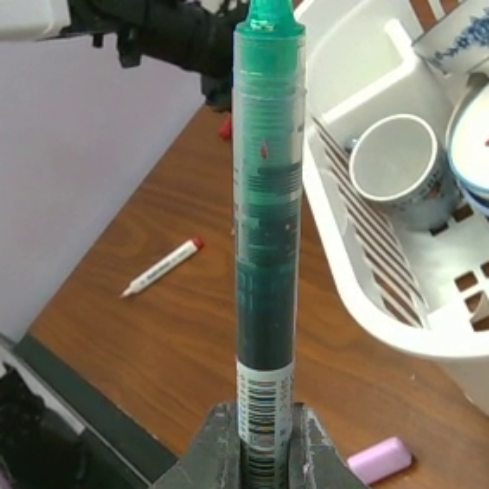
Q1. Teleop here, how wide is the white cup at x=400, y=163 so I can set the jaws? In inches, please.
A1. about 2.6 in

Q2. How far does the camera sit from the white cup at x=400, y=163? In inches, please.
A2. about 19.8 in

Q3. What's the biggest dimension of the white cup at x=400, y=163? In inches, please.
A3. about 3.7 in

